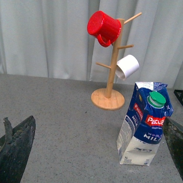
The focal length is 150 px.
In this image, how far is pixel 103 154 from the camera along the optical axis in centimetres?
39.7

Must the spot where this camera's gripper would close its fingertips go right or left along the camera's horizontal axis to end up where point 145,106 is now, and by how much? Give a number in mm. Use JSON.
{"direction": "right", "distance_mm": 93}

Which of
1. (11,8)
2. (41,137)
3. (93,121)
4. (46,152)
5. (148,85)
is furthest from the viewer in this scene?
(11,8)

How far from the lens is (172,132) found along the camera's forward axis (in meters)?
0.091

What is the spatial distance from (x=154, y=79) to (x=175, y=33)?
0.666 ft

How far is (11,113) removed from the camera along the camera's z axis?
49.0 centimetres

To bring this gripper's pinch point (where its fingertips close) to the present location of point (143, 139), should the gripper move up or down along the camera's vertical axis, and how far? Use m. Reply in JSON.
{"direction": "down", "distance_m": 0.075}

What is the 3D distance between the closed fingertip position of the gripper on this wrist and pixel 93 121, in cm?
40.3

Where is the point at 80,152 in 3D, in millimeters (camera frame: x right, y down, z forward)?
(-30, 160, 396)

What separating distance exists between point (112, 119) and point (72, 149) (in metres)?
0.177

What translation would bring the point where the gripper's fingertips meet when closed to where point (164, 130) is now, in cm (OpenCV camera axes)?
(4.3, 0.5, -0.1)

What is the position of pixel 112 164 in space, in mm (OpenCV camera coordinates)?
(51, 181, 378)

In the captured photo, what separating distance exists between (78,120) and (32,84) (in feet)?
0.969

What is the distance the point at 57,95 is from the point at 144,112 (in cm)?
39.4

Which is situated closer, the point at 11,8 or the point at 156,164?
the point at 156,164

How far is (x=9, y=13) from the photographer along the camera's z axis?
575 mm

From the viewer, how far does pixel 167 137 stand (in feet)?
0.316

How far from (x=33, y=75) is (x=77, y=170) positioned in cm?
51.1

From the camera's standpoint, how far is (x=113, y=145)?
425mm

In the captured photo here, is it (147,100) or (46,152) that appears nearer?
(147,100)

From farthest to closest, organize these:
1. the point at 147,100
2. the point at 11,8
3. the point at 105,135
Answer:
the point at 11,8, the point at 105,135, the point at 147,100

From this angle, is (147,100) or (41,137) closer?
(147,100)

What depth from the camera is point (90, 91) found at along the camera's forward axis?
64.8 centimetres

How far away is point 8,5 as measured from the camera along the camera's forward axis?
1.843 ft

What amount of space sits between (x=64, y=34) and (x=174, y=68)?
0.491 metres

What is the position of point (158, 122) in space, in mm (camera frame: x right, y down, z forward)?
(122, 56, 283)

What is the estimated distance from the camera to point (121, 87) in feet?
2.291
